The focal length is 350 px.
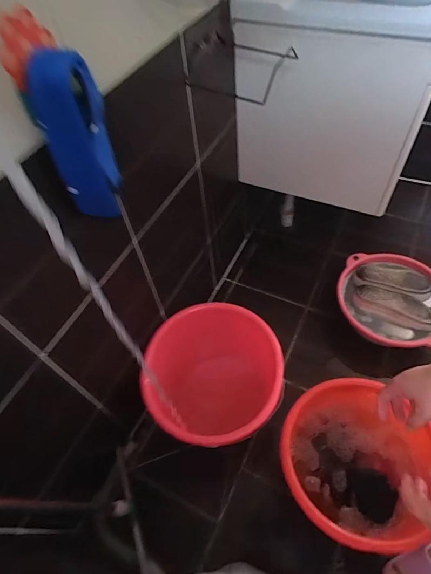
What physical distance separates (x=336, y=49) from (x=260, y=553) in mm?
1303

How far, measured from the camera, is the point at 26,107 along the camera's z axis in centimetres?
44.4

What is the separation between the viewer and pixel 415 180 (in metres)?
1.648

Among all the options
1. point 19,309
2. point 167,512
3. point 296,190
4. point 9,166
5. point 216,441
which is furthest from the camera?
point 296,190

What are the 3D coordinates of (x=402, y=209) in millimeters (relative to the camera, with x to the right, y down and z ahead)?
(853, -354, 1599)

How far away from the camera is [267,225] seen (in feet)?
4.976

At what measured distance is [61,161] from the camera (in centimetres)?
49.9

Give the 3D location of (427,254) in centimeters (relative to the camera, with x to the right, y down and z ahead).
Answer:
(95.4, -14.7, 157.5)

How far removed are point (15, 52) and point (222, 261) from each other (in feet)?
3.742

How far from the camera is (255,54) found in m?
0.825

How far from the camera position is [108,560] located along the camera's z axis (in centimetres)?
89.2

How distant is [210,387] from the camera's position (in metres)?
1.151

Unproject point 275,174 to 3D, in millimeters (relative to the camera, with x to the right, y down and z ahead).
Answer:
(190, -355, 1102)

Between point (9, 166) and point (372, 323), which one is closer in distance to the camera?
point (9, 166)

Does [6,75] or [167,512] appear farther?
[167,512]

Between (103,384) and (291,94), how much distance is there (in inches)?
34.26

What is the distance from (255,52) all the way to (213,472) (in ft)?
3.828

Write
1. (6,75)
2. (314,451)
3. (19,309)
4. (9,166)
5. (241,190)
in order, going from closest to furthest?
(9,166), (6,75), (19,309), (314,451), (241,190)

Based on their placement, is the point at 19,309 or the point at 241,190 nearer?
the point at 19,309

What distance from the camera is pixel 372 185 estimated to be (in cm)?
105.0

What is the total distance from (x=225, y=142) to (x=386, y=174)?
18.82 inches

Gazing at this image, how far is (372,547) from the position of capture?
67.7 centimetres

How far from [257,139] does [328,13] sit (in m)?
0.334
